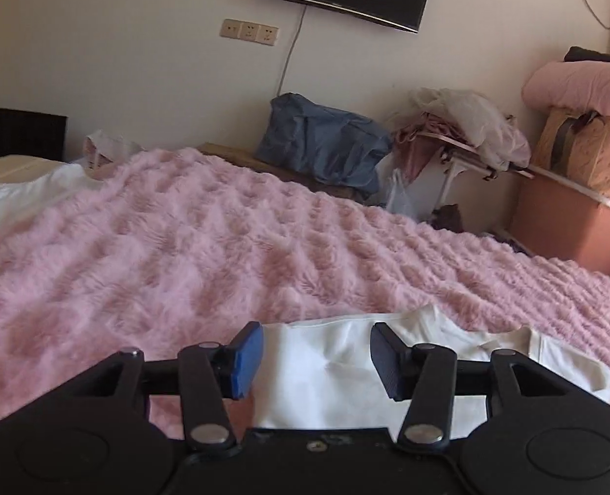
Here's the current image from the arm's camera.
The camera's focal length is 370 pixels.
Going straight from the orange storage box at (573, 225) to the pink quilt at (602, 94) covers 0.54 m.
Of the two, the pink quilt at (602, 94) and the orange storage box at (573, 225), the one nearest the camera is the pink quilt.
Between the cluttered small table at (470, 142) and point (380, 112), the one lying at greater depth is point (380, 112).
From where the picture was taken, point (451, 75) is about 1.43 m away.
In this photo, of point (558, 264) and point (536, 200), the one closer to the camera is point (558, 264).
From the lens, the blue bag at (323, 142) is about 1.38 m away.
